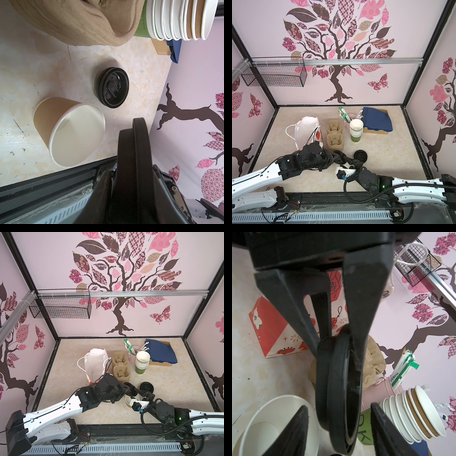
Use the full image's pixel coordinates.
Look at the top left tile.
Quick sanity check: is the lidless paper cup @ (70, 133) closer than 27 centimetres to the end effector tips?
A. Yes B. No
A. Yes
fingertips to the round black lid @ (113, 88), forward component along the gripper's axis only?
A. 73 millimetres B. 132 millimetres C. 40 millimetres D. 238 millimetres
D. 238 millimetres
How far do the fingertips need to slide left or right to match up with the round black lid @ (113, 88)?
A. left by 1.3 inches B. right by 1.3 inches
A. left by 1.3 inches
